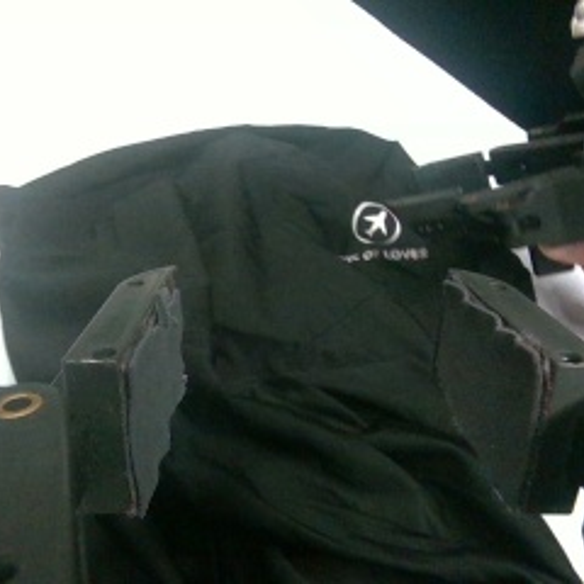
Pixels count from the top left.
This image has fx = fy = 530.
gripper opening for the white round logo near 375,222: 2.3 cm.
